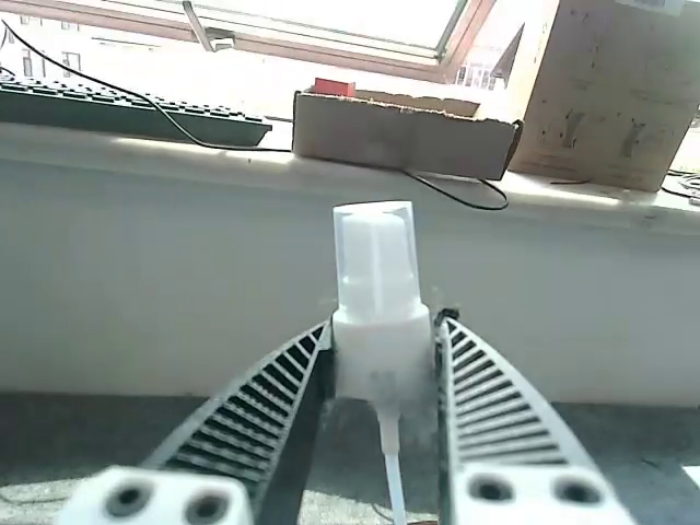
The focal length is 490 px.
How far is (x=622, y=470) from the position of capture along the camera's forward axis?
523 millimetres

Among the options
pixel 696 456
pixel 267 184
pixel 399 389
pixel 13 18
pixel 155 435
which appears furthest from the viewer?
pixel 13 18

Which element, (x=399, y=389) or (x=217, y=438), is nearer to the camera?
(x=217, y=438)

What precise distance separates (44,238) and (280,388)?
41.0 cm

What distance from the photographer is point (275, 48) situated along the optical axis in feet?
2.621

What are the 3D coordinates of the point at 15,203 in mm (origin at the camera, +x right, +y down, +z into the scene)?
(-280, -49, 414)

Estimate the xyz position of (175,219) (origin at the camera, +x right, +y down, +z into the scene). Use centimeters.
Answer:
(-15.6, -3.9, 44.3)

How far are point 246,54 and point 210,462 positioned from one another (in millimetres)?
815

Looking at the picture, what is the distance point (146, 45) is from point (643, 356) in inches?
32.99

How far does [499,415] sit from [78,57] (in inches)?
34.98

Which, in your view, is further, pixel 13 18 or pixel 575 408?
pixel 13 18

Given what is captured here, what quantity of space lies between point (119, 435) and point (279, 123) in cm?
33.1

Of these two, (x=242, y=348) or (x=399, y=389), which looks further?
(x=242, y=348)

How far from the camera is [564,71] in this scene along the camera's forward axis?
0.490 metres

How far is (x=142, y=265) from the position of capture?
0.455 meters

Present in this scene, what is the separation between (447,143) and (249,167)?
164 mm

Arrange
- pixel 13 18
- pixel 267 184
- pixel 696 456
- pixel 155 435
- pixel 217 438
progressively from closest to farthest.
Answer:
pixel 217 438 < pixel 267 184 < pixel 155 435 < pixel 696 456 < pixel 13 18

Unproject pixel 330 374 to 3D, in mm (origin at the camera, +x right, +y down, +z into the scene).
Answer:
(-5, 29, 129)

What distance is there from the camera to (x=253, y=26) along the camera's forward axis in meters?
0.782

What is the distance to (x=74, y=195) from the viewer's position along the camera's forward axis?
41.9 centimetres

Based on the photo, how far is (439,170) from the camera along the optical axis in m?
0.420

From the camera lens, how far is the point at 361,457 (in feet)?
1.570

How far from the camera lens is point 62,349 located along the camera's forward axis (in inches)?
18.69
